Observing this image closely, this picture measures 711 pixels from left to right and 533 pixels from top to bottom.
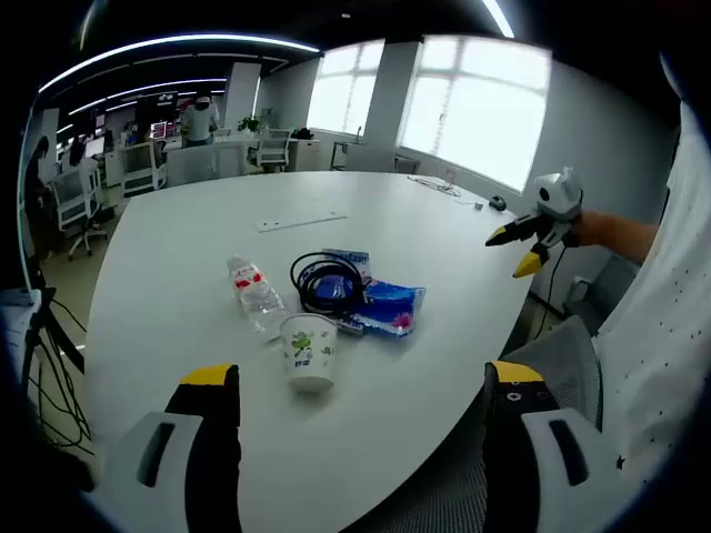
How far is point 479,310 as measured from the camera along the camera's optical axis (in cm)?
45.1

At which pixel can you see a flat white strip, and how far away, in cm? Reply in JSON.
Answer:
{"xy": [300, 221], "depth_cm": 63.6}

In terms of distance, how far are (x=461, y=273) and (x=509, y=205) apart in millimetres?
2014

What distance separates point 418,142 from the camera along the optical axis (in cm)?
264.0

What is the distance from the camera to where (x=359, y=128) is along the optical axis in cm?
309.0

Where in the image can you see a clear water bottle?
(256,291)

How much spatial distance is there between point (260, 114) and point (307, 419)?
7.048m

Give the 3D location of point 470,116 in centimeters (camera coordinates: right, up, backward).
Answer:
(121.6, 166.5, -203.2)

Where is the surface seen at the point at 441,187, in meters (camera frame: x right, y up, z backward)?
(0.611, 0.594, -1.659)

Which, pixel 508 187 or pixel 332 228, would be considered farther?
pixel 508 187

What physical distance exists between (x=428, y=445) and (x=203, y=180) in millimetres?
1277

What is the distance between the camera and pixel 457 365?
32.0 cm

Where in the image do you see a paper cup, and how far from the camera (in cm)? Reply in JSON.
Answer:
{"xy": [309, 351], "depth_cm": 23.8}

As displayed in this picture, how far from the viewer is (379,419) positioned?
23.4 cm

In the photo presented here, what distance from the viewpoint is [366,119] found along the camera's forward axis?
119.40 inches

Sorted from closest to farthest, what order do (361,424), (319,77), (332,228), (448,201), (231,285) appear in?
(361,424) < (231,285) < (332,228) < (448,201) < (319,77)

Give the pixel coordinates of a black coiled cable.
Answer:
[329, 281]

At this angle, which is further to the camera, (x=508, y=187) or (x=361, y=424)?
(x=508, y=187)

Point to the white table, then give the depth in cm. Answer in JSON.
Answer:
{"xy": [200, 244], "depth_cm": 44.6}

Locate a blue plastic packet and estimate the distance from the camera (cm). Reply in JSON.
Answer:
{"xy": [387, 307], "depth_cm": 35.8}

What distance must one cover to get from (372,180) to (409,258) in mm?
856

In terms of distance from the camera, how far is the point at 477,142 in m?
2.101

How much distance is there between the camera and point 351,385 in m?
0.269
